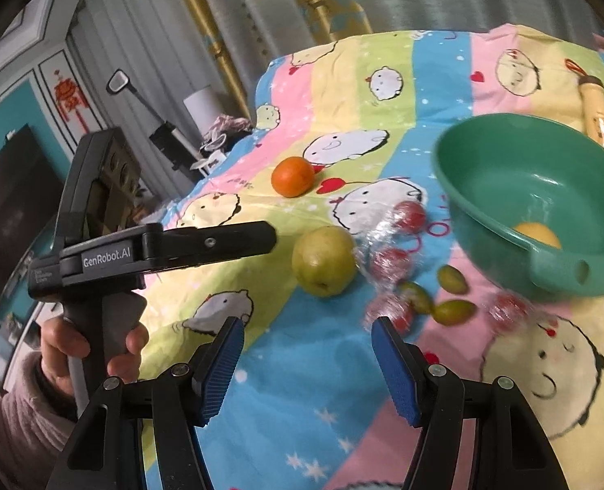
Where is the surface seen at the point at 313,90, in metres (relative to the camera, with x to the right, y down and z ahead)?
(0.025, -0.374, 0.522)

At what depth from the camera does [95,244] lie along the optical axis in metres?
0.089

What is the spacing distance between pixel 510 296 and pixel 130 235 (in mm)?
214

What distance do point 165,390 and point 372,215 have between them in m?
0.251

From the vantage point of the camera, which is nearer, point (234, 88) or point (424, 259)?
point (424, 259)

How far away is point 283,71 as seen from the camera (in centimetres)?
55.5

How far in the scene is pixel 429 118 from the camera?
0.409 metres

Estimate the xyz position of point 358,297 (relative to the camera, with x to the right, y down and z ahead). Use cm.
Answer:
(4.6, 4.3, 19.9)

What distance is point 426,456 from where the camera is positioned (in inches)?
1.49

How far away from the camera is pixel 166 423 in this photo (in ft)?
0.159

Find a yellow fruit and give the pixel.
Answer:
(537, 234)

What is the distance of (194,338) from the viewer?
0.714 ft

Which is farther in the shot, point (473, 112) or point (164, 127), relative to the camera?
point (164, 127)

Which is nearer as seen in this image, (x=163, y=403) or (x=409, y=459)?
(x=163, y=403)

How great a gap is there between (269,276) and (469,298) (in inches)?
7.52

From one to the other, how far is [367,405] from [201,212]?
0.416m

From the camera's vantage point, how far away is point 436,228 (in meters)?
0.218

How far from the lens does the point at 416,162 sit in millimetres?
312
